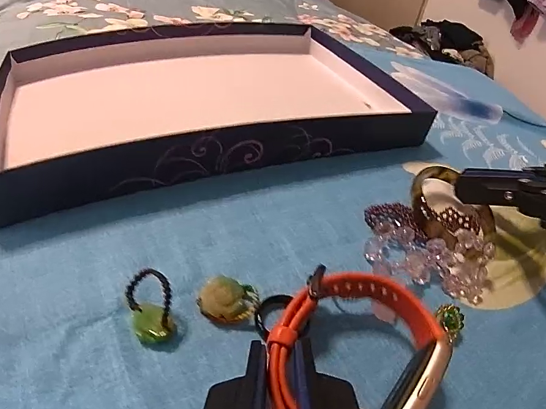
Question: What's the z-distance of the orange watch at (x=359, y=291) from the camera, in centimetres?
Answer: ~14.9 centimetres

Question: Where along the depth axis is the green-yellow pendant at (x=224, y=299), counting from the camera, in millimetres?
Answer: ~142 millimetres

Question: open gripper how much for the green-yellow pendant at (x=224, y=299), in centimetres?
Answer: ~2.3 centimetres

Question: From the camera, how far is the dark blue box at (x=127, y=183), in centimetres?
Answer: ~17.4 centimetres

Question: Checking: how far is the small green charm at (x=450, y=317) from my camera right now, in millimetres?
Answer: ~158 millimetres

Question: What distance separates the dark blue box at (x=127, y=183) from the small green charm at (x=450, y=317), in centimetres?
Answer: ~16.7 centimetres

